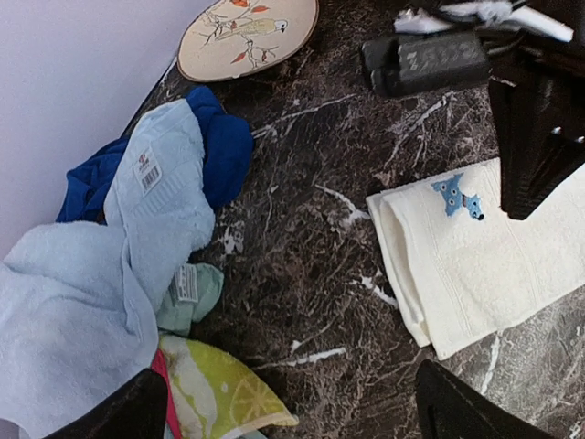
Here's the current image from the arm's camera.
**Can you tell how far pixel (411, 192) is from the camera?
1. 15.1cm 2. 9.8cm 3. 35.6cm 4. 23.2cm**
4. 23.2cm

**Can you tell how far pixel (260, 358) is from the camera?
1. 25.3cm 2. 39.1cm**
1. 25.3cm

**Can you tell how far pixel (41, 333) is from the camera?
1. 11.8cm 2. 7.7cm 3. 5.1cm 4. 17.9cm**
4. 17.9cm

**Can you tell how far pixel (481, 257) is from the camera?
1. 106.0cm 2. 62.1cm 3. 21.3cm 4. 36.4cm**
3. 21.3cm

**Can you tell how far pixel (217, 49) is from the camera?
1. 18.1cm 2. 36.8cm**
2. 36.8cm

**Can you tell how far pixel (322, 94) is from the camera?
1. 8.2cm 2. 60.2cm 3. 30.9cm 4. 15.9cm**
3. 30.9cm

